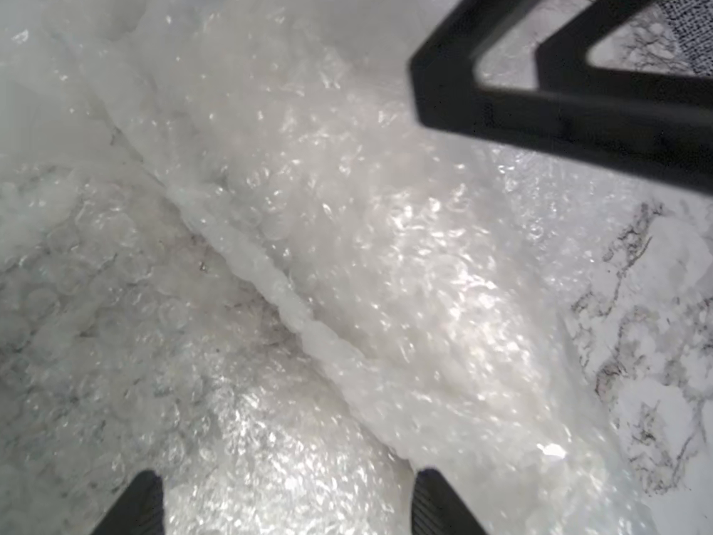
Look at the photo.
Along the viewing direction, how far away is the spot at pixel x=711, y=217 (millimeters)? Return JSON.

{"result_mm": 397}

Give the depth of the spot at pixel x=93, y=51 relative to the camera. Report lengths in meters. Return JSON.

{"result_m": 0.155}

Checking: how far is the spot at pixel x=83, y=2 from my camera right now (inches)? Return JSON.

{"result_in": 6.1}

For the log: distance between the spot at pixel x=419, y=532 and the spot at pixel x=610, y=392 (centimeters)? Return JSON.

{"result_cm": 22.0}

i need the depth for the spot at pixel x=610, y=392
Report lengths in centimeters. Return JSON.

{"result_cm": 28.2}

